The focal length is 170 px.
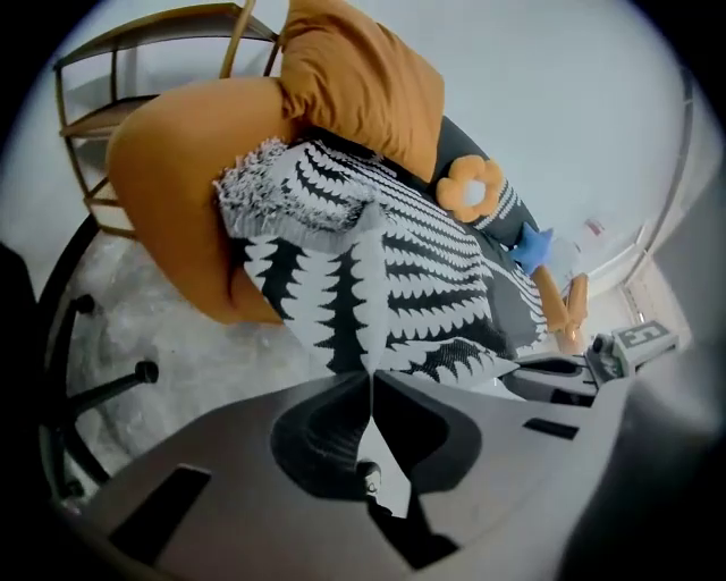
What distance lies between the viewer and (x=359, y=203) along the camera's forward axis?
30.4 centimetres

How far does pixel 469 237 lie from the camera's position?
0.51 meters

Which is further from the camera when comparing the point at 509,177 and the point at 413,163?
the point at 509,177

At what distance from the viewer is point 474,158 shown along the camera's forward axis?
1.465 ft

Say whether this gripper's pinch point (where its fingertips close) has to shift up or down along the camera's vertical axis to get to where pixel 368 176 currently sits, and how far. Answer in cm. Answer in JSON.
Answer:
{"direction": "up", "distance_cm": 34.6}

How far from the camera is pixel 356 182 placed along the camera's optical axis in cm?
34.2

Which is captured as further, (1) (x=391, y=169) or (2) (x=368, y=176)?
(1) (x=391, y=169)

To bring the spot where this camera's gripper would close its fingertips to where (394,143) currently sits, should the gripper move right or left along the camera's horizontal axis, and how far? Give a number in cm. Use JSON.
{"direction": "right", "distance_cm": 5.0}

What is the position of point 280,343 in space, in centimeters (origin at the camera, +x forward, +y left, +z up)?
(45.1, 24.8, -16.1)

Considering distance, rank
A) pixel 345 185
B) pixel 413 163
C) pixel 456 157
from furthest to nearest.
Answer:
1. pixel 456 157
2. pixel 413 163
3. pixel 345 185

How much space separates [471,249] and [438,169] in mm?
317

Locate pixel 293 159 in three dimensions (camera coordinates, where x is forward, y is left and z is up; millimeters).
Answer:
(222, 117, 205)

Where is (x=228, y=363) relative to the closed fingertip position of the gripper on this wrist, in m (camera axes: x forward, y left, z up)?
(0.244, 0.369, -0.146)

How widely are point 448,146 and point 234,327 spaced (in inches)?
34.74

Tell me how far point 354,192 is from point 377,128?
5.13 inches

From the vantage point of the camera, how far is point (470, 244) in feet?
1.56

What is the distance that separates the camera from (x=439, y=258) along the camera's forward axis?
34.2cm

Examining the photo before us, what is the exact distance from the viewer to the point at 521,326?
474 millimetres

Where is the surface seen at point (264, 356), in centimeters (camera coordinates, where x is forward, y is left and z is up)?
(41.2, 28.1, -19.1)

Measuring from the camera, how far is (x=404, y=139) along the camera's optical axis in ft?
0.96

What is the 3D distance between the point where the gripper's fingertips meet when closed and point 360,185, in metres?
0.36

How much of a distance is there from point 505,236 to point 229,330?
1295mm

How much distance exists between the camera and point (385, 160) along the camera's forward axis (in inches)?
19.46

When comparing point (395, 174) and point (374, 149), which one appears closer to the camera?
point (374, 149)

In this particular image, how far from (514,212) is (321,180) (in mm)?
965

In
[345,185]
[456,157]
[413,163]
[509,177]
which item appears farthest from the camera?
[509,177]

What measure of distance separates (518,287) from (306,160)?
0.90 metres
